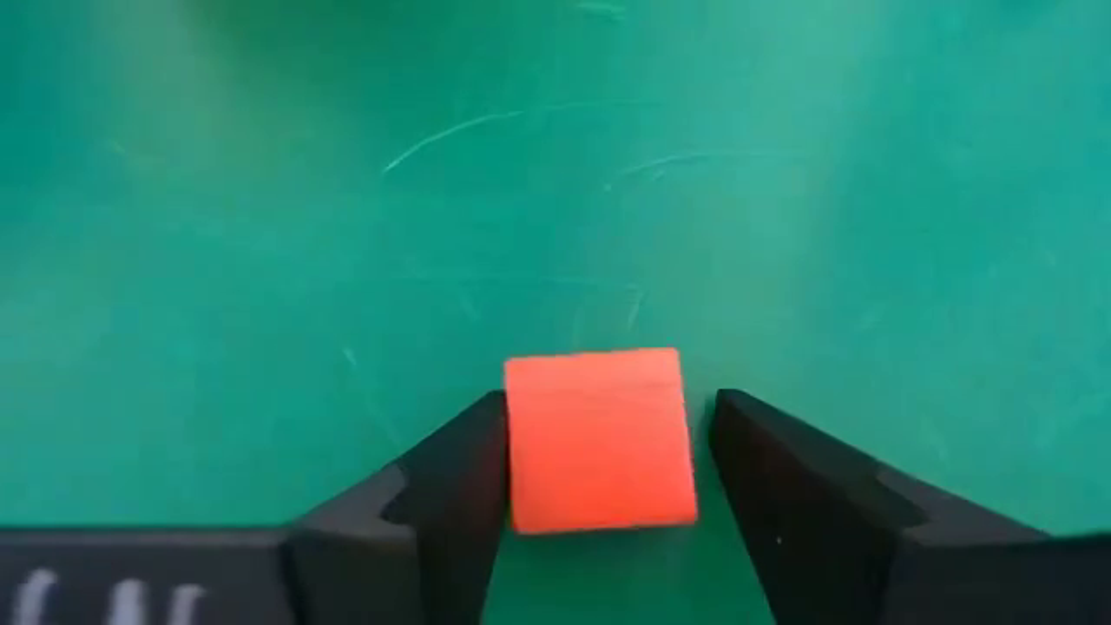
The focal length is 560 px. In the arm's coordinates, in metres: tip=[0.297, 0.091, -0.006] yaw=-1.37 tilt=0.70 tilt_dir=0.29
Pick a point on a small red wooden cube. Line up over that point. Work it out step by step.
Small red wooden cube: at (598, 440)
Spot straight below the gripper: (612, 411)
Offset right in the picture: about -0.003 m
Offset up in the picture: about -0.008 m
Picture right, in the arm's axes = (cos(yaw), sin(yaw)) = (cos(-1.37), sin(-1.37)) = (0.199, -0.980)
Picture up, in the arm's axes = (-sin(yaw), cos(yaw)) = (0.980, 0.199)
Move = offset right * picture right + offset up * picture up = -0.003 * (0.199, -0.980) + (-0.008) * (0.980, 0.199) = (-0.008, 0.001) m
New position = tip + move = (0.297, 0.091) + (-0.008, 0.001) = (0.289, 0.092) m
Distance to move = sqrt((-0.008)^2 + 0.001^2) = 0.008 m
Lined up before the move (within 0.02 m)? 0.008 < 0.02, so yes
